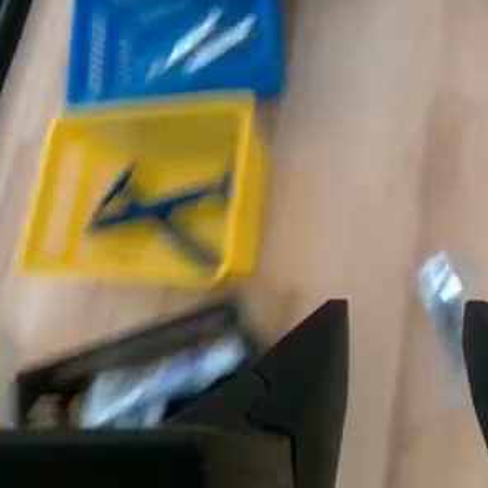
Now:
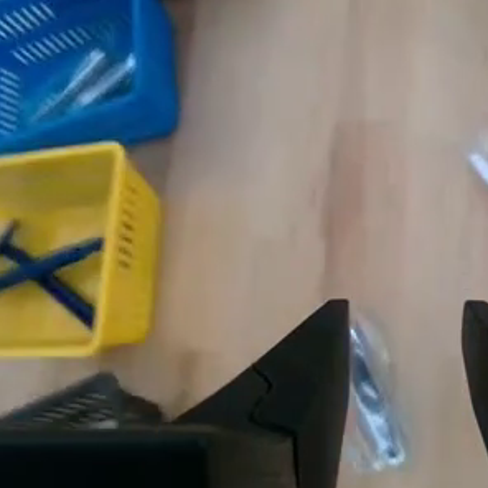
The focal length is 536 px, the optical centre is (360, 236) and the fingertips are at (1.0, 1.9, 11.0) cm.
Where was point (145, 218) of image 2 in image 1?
[255, 171]
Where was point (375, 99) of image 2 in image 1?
[470, 75]
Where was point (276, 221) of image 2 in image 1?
[373, 181]
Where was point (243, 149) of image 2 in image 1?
[344, 114]
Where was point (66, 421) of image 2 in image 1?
[177, 345]
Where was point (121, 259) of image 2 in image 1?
[240, 207]
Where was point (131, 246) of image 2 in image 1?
[244, 196]
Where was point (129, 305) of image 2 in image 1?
[242, 248]
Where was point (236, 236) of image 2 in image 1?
[337, 192]
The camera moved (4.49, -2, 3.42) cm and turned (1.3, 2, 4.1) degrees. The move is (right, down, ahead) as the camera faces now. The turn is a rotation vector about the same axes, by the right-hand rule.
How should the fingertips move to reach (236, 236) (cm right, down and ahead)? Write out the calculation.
In image 1: (337, 192)
Lens distortion: small
Corrected for the turn = (337, 192) rotated by (-1.3, -2, -4.1) degrees = (316, 207)
Parallax in x = 316 - 236 = 80 px
Pixels from centre = 316 - 360 = -44 px
Depth = (focal length × move right - pixels from centre × move ahead) / parallax = (536 × 4.49 - (-44) × 3.42) / 80 = (2406.64 - (-150.48)) / 80 = 2557.12 / 80 = 32.0 cm
Right of the camera = (x - centre x) × depth / focal length = (236 - 360) × 32.0 / 536 = -7.4 cm
Down from the camera = (y - centre y) × depth / focal length = (236 - 236) × 32.0 / 536 = 0.0 cm
From the fingertips = (right, down, depth) - fingertips = (-7.4, 0.0, 32.0) - (1.0, 1.9, 11.0) = (-8.4, -1.9, 21.0) cm
Would closing now pinch that exact spot? no
